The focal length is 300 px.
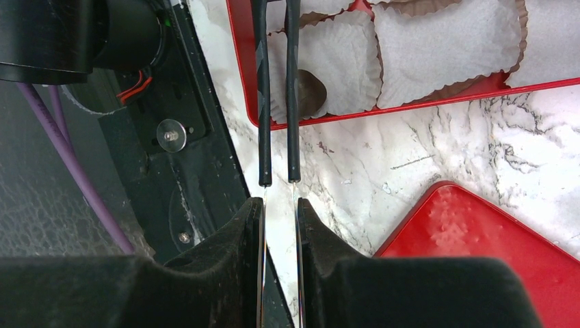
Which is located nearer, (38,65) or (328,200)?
(38,65)

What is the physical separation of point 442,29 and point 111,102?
0.926 feet

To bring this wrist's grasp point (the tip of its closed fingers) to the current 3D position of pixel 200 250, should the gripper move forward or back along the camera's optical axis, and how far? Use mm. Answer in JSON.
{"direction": "back", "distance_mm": 68}

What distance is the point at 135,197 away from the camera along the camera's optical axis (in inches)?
11.51

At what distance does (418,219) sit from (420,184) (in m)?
0.027

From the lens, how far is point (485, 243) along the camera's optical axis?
0.223m

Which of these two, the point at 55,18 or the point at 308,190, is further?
the point at 308,190

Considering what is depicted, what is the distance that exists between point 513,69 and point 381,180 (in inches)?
4.35

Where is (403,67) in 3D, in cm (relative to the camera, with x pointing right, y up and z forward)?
(7.8, 6.8, 20.5)

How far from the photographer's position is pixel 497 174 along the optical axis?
213 mm

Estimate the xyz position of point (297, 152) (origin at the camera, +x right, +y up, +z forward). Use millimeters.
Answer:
(3, 6, 140)

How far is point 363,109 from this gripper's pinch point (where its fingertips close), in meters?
0.106

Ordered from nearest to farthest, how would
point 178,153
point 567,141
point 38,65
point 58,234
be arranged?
point 38,65 < point 567,141 < point 178,153 < point 58,234

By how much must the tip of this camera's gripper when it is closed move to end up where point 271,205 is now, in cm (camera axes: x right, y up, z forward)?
(-1.2, -1.6, 11.3)

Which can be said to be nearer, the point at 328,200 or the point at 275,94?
the point at 275,94

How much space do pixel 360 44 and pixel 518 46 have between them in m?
0.096

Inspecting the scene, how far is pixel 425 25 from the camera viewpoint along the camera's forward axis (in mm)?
196

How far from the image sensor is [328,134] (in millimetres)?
237

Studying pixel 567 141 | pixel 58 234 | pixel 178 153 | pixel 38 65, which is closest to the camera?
pixel 38 65

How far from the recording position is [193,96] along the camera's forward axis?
252 mm

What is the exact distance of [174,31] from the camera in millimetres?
245

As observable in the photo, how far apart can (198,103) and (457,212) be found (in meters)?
0.225

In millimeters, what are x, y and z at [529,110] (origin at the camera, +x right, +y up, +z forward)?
(162, 38, 200)

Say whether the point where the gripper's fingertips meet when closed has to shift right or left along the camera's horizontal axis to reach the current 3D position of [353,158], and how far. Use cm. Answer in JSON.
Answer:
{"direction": "right", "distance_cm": 5.5}

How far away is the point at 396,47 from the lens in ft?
0.668

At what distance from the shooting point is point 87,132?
291 mm

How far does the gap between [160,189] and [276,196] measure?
0.115 metres
